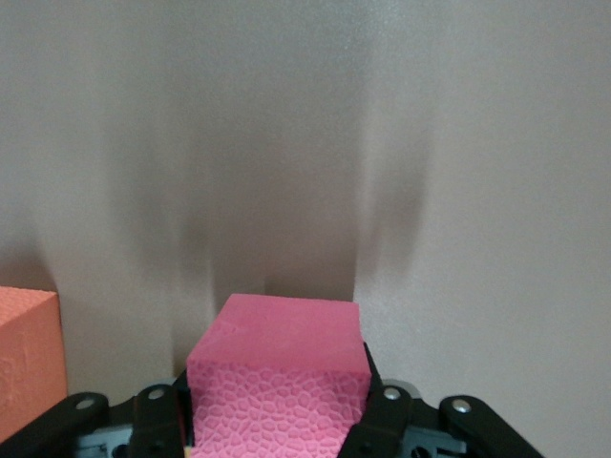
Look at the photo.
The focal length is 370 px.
How much farther into the scene does the spot at (533, 377) lie than the spot at (51, 54) in centimeters? Roughly is fine. Format: JSON
=> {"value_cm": 3}
i need the depth for the spot at (270, 325)
I need it in centimeters. Roughly is fine. Format: JSON
=> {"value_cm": 14}
What is the depth value of the spot at (449, 189) in centimeters? Roughly is fine. Format: JSON
=> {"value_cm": 17}
Depth estimate for the spot at (131, 281), please. I need it in centimeters. Roughly is fine. Format: JSON
=> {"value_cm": 18}
What's the camera's distance to the spot at (437, 59) in centimeters? Roughly is fine. Format: JSON
=> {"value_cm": 15}
Distance of the spot at (221, 142) from the lens in centimeters? Roughly is fine. Format: JSON
=> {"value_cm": 16}
